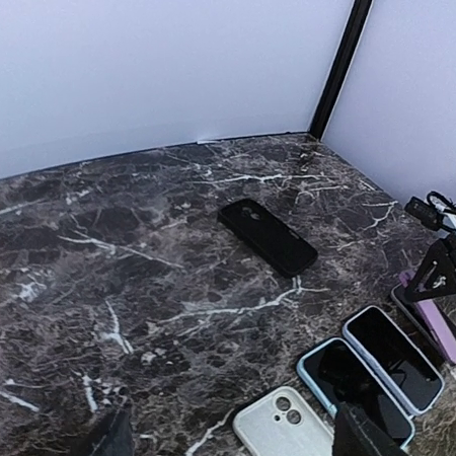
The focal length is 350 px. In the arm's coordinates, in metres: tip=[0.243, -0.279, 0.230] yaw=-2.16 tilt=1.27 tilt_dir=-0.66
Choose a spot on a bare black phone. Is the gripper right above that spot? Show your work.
Bare black phone: pixel (278, 243)
Spot straight below the gripper: below the image
Offset right in the image ≈ 0.116 m
Offset up in the image ≈ 0.335 m
Image right, in the arm's axes = (cos(yaw), sin(yaw)) = (cos(-2.16), sin(-2.16)) = (-0.556, -0.831)
Image up, in the arm's axes = (-sin(yaw), cos(yaw)) = (0.831, -0.556)
Move = offset right × image right + offset up × image up = 0.116 × (-0.556, -0.831) + 0.335 × (0.831, -0.556) = (0.214, -0.283) m
Target = tip + move = (0.243, -0.279) + (0.214, -0.283) = (0.457, -0.562) m
Distance to move = √(0.214² + (-0.283)²) = 0.355 m
Lined up (within 0.02 m)? 0.355 ≥ 0.02, so no
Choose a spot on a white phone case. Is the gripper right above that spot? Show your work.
White phone case: pixel (293, 453)
Spot straight below the gripper: below the image
Offset right in the image ≈ 0.108 m
Offset up in the image ≈ 0.048 m
Image right, in the arm's axes = (cos(yaw), sin(yaw)) = (cos(-2.16), sin(-2.16)) = (-0.556, -0.831)
Image up, in the arm's axes = (-sin(yaw), cos(yaw)) = (0.831, -0.556)
Move = offset right × image right + offset up × image up = 0.108 × (-0.556, -0.831) + 0.048 × (0.831, -0.556) = (-0.020, -0.116) m
Target = tip + move = (0.243, -0.279) + (-0.020, -0.116) = (0.223, -0.395) m
Distance to move = √((-0.020)² + (-0.116)²) = 0.118 m
Lined up (within 0.02 m)? 0.118 ≥ 0.02, so no
